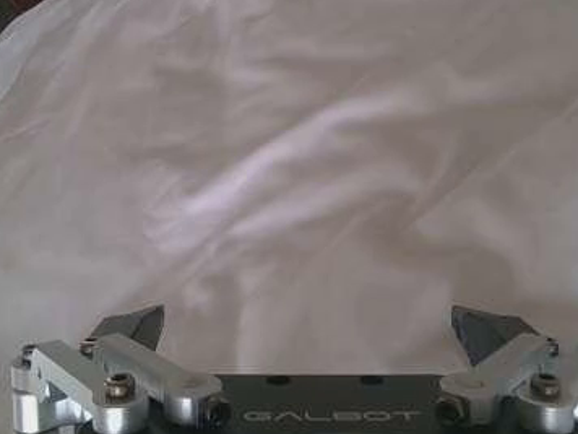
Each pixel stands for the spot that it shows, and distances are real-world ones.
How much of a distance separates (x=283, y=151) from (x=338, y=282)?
0.457 ft

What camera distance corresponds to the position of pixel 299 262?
0.314m

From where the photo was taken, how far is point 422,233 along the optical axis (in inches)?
10.35

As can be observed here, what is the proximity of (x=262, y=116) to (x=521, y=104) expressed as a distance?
18.7 centimetres

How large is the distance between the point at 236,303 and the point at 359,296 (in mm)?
90

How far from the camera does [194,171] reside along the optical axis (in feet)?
1.429

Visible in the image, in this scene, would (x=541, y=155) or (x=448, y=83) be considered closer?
(x=541, y=155)

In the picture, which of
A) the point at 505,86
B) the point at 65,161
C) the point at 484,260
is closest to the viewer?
the point at 484,260

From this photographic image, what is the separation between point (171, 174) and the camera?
17.67 inches

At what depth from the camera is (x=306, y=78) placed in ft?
1.428

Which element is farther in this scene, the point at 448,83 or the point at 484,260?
the point at 448,83

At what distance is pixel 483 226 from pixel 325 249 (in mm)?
83

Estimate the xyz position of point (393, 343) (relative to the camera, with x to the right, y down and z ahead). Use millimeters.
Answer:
(37, 45, 229)

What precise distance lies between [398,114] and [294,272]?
4.29 inches

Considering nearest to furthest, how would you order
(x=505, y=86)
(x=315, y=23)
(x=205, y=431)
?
(x=205, y=431), (x=505, y=86), (x=315, y=23)

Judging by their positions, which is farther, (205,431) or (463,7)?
(463,7)

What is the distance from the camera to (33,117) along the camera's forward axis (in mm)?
754

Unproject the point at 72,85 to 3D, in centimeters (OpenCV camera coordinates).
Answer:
(-26.6, -16.1, 76.6)

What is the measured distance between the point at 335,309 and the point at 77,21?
0.921m

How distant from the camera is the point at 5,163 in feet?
2.215

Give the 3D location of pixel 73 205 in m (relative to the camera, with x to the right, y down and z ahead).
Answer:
(-0.170, -0.009, 0.500)

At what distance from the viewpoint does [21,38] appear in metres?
1.250

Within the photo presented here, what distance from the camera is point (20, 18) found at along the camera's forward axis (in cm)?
144.0
